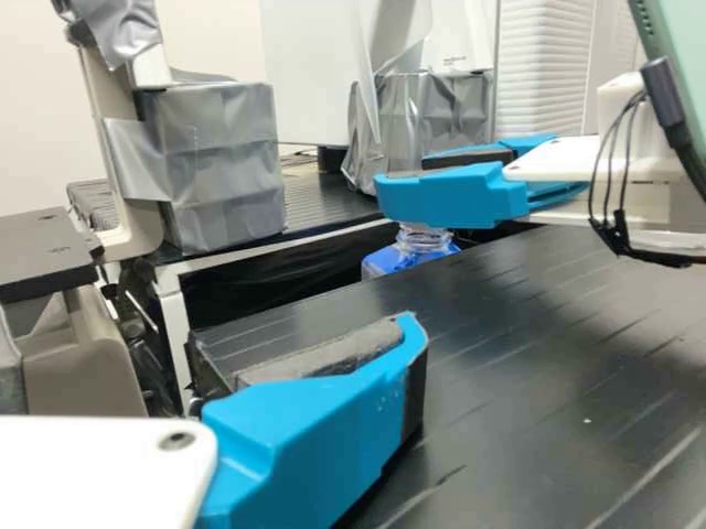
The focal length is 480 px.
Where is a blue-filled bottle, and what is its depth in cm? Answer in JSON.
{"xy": [420, 243], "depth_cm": 34.8}
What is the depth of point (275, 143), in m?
0.362
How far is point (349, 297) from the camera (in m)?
0.266
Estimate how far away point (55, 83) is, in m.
0.935
